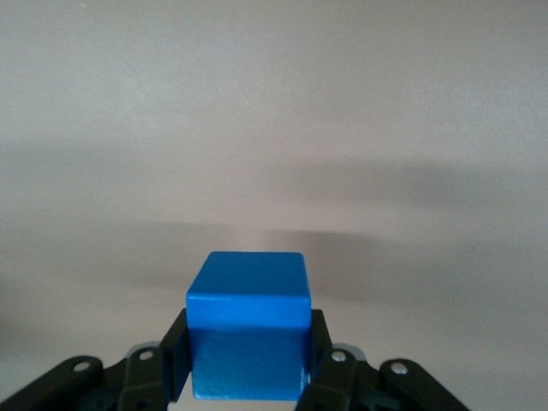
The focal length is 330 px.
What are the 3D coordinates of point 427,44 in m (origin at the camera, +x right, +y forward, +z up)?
(0.106, 0.229, 0.113)

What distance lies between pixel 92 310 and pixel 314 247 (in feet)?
0.673

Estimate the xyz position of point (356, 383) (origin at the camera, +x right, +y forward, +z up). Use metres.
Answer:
(0.026, 0.107, -0.057)

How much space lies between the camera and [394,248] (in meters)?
0.263

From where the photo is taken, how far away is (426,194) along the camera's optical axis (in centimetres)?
25.2

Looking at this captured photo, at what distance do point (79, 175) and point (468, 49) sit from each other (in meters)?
0.307

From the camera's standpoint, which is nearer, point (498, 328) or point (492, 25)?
point (492, 25)

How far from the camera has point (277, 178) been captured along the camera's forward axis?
25.6 centimetres

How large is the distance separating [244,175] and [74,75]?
14.9 centimetres

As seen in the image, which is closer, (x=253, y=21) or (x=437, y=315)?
(x=253, y=21)

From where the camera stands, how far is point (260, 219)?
0.265 m

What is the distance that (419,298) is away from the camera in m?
0.271

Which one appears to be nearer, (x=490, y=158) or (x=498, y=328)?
(x=490, y=158)

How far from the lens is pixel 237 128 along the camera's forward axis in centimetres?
25.0

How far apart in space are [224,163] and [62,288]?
0.186m

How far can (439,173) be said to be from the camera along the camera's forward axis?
0.248m

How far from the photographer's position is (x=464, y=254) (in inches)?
10.27
